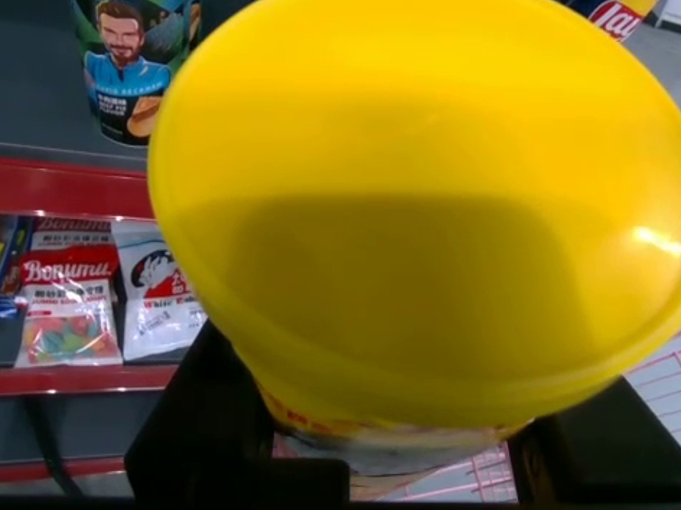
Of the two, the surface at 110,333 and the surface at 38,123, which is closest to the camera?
The surface at 38,123.

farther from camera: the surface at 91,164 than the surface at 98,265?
No.

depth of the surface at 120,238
0.701 m.

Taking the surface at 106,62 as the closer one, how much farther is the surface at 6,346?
0.342 m.

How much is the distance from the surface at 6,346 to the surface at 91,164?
0.442 m.

